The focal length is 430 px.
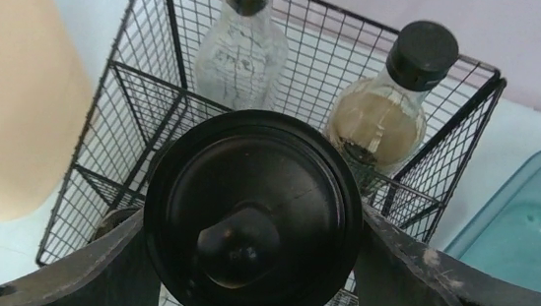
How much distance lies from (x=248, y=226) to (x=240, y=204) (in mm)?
12

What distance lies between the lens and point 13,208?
0.40 m

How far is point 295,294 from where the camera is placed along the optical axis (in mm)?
115

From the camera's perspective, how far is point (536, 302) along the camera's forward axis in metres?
0.06

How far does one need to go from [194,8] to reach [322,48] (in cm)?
17.9

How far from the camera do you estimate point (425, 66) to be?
21.5 centimetres

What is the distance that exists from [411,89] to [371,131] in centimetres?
6.1

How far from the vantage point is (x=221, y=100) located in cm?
29.5

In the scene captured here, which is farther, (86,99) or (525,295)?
(86,99)

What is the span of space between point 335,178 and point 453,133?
252mm

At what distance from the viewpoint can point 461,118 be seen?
328 millimetres

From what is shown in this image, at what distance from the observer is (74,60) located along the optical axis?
0.39m

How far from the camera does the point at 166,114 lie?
1.510 ft

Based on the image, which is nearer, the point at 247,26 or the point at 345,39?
the point at 247,26

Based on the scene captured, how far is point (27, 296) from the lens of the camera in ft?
0.22

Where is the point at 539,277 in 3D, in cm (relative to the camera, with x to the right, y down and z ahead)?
(29.7, 13.8, 46.8)

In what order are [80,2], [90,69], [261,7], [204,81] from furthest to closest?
[80,2]
[90,69]
[204,81]
[261,7]

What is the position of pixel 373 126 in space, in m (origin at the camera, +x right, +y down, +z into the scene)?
(0.070, -0.018, 0.289)

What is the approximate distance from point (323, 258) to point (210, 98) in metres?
0.20

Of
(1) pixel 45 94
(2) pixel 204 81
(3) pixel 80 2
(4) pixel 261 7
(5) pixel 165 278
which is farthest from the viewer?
(3) pixel 80 2

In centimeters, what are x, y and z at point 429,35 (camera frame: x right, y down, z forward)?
(8.1, -6.0, 22.1)

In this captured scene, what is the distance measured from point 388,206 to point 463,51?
0.23 meters

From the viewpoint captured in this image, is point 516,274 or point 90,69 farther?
point 90,69
